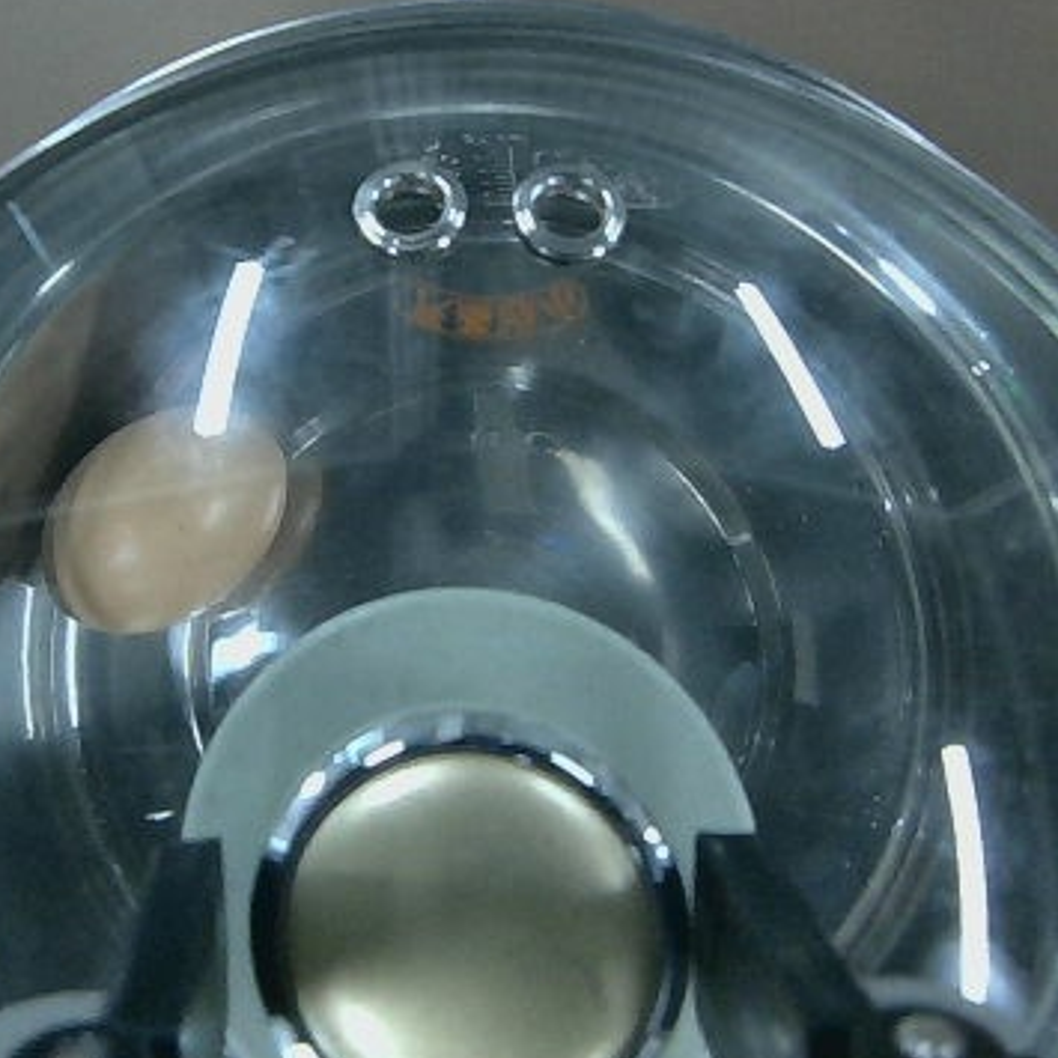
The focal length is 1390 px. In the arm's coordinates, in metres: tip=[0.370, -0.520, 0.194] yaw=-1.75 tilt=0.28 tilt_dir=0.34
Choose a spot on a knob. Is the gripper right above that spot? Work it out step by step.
Knob: at (466, 943)
Where the gripper would land: (453, 910)
Error right in the picture ≈ 0.003 m
Error up in the picture ≈ 0.002 m
Picture right, in the arm's axes = (cos(yaw), sin(yaw)) = (cos(-1.75), sin(-1.75)) = (-0.178, -0.984)
Picture up, in the arm's axes = (-sin(yaw), cos(yaw)) = (0.984, -0.178)
Move = error right * picture right + error up * picture up = 0.003 * (-0.178, -0.984) + 0.002 * (0.984, -0.178) = (0.001, -0.003) m
Target = tip + move = (0.370, -0.520) + (0.001, -0.003) = (0.371, -0.523) m
Distance to move = sqrt(0.001^2 + (-0.003)^2) = 0.003 m
Lined up (within 0.02 m)? 0.003 < 0.02, so yes
